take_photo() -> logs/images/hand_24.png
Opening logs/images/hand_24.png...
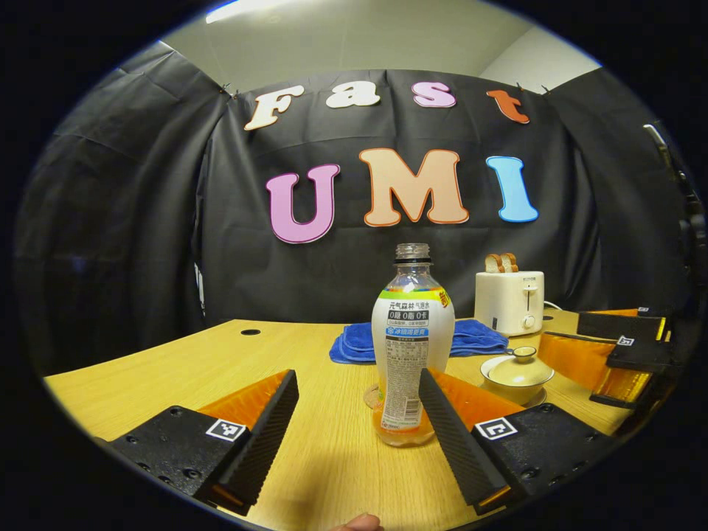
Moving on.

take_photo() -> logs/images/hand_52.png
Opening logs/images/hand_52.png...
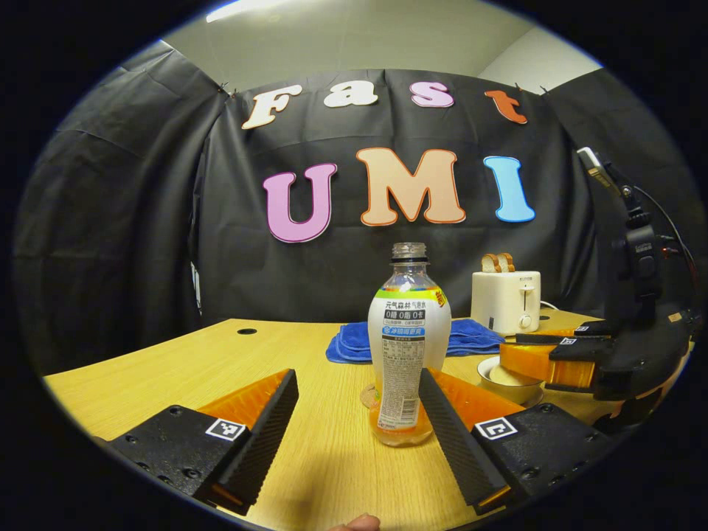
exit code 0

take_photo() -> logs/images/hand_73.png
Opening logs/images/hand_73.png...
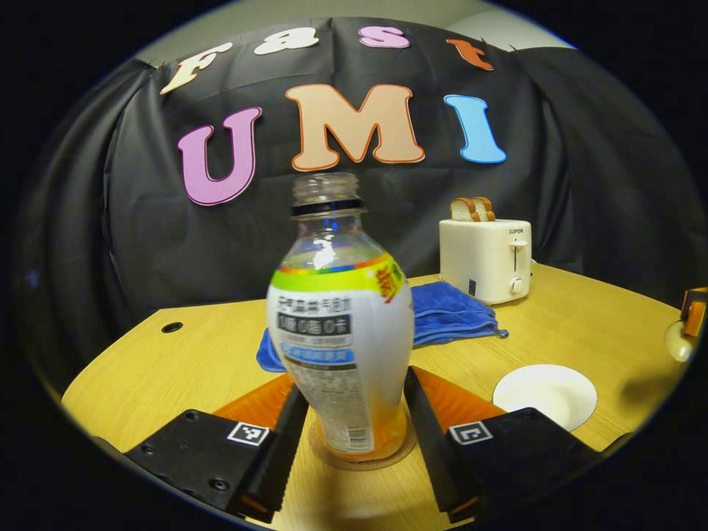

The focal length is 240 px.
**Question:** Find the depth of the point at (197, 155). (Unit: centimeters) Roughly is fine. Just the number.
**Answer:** 48

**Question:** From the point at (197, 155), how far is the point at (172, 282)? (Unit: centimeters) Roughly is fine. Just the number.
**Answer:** 41

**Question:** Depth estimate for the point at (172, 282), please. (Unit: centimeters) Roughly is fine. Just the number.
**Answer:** 52

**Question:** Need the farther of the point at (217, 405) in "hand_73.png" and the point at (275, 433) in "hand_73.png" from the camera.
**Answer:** point at (217, 405) in "hand_73.png"

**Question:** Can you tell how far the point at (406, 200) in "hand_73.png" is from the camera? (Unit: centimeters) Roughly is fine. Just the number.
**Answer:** 60

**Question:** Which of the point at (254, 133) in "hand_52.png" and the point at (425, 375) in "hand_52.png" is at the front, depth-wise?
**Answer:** point at (425, 375) in "hand_52.png"

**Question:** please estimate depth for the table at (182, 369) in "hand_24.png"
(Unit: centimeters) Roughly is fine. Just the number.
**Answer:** 28

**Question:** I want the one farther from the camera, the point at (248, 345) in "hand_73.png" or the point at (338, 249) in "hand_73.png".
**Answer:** point at (248, 345) in "hand_73.png"

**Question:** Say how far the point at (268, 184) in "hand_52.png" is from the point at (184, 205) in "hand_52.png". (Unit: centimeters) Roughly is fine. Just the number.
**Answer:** 32

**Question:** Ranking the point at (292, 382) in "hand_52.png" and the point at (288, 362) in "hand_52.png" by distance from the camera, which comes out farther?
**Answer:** point at (288, 362) in "hand_52.png"

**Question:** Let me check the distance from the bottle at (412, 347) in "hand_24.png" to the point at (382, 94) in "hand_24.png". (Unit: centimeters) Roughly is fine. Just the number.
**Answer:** 110

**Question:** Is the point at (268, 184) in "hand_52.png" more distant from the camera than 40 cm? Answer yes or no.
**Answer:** Yes

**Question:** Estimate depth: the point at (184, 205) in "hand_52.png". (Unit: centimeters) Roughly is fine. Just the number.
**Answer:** 63

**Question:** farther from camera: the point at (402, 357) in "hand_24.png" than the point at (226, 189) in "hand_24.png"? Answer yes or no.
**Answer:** No

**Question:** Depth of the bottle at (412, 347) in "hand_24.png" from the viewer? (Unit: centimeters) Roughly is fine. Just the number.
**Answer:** 13

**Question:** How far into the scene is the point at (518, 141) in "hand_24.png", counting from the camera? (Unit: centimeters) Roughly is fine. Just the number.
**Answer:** 71

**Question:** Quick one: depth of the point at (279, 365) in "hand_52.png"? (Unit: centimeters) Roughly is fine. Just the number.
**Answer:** 35

